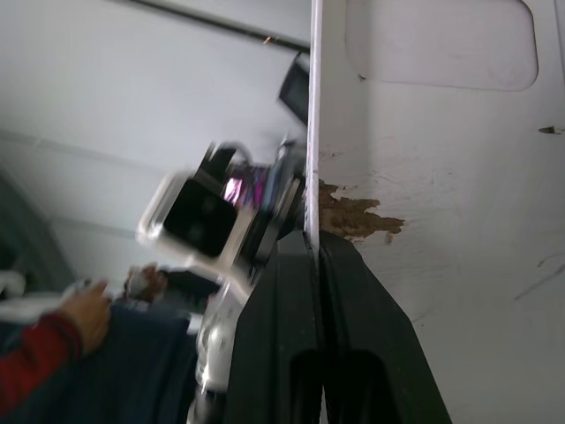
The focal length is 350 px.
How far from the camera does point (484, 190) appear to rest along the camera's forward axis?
0.396ft

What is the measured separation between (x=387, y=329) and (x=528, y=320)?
80mm

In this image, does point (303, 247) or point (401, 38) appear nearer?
point (303, 247)

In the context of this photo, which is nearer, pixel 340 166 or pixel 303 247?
pixel 303 247

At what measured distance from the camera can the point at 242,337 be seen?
0.06 meters

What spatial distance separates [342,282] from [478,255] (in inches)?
2.68

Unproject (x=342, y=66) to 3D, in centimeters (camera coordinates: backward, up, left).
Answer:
(-12.3, 5.2, -2.3)

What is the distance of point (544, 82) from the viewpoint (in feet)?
0.45

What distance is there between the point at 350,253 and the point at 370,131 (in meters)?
0.05

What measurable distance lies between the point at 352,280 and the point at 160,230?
141 millimetres

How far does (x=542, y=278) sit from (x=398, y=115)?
7.3cm

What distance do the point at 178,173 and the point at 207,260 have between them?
0.174 feet

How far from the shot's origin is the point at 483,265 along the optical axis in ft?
0.37

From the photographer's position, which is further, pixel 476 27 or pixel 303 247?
pixel 476 27

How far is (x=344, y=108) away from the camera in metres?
0.12

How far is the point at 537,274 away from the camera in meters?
0.12

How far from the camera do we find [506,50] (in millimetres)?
138

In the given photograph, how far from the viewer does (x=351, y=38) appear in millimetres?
127

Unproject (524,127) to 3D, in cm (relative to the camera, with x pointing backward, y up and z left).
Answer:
(-13.1, 3.2, -9.4)

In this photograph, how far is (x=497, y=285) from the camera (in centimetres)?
11.3

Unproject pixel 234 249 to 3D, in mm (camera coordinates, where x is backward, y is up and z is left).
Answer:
(-209, -23, 26)
